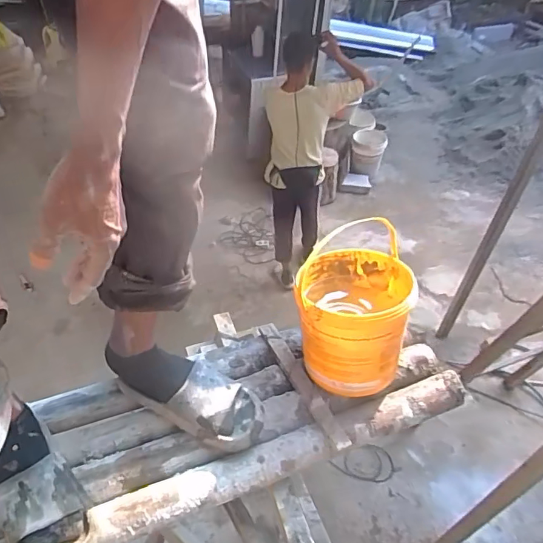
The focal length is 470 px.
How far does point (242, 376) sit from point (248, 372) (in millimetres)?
14

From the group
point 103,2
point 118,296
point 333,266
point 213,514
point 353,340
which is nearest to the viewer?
point 103,2

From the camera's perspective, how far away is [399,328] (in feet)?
2.57

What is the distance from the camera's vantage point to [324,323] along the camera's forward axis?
75.5cm

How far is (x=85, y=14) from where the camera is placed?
373 mm

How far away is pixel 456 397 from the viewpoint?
88.0 cm

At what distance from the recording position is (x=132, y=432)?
0.81 metres

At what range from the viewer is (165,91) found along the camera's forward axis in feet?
1.63

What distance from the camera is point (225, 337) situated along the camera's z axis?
1.04 meters

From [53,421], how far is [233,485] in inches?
13.26

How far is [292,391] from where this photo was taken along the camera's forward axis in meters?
0.87

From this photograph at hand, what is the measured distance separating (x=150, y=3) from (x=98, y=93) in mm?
81

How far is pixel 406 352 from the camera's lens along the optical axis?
937 mm

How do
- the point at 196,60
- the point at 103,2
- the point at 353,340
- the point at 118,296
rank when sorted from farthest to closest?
the point at 353,340 → the point at 118,296 → the point at 196,60 → the point at 103,2

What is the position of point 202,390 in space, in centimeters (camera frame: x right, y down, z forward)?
(-11.8, 20.4, 78.9)

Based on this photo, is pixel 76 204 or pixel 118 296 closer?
pixel 76 204

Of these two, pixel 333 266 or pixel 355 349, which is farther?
pixel 333 266

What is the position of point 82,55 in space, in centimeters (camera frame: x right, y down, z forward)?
(-15.8, -18.0, 38.4)

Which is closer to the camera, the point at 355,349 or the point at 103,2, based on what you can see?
the point at 103,2

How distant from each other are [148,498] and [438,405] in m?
0.53

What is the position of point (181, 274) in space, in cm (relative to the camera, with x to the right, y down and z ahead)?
(-13.5, 0.5, 69.2)

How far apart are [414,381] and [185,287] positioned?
474mm

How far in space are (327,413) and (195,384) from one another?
0.23 m
